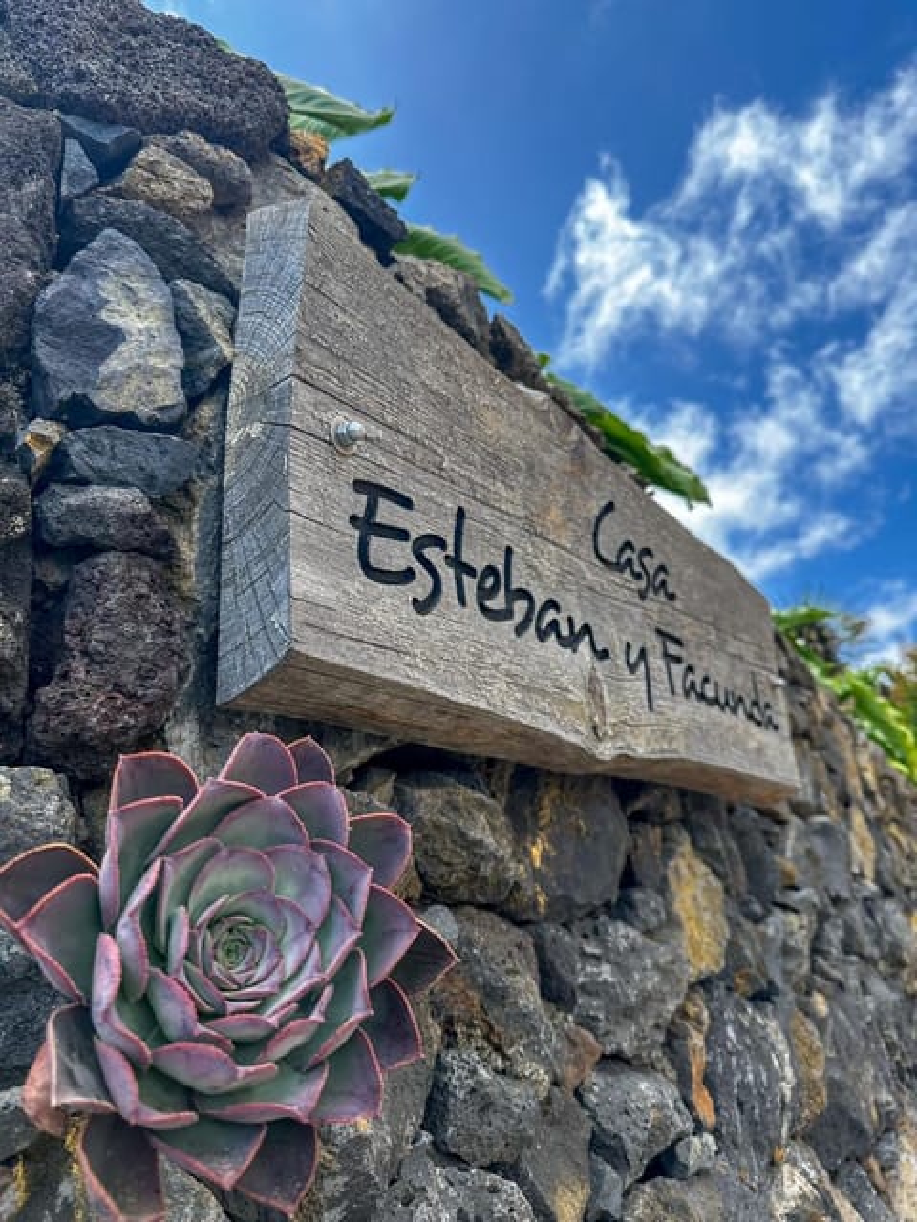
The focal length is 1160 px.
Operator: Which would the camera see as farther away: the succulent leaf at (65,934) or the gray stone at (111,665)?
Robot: gray stone
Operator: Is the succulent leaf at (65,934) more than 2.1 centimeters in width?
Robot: yes
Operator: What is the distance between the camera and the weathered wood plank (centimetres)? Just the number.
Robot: 71.0
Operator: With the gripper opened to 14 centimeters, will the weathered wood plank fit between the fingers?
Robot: no
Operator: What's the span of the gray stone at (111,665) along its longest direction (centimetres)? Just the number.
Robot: 11.4
